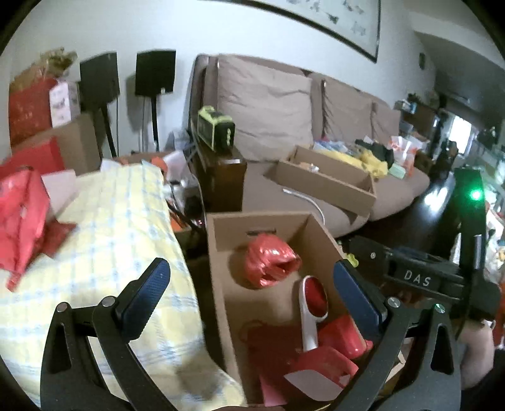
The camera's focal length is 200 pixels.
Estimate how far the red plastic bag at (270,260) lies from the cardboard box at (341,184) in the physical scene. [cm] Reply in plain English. A straight line from the cardboard box at (341,184) to the red plastic bag at (270,260) would be 39 centimetres long.
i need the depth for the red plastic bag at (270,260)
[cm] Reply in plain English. The red plastic bag at (270,260) has a depth from the camera of 35 centimetres.
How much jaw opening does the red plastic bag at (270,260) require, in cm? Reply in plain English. Edge to edge, the red plastic bag at (270,260) spans 10 centimetres.
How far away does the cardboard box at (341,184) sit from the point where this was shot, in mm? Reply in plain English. The range from the camera to the cardboard box at (341,184) is 594 millimetres.
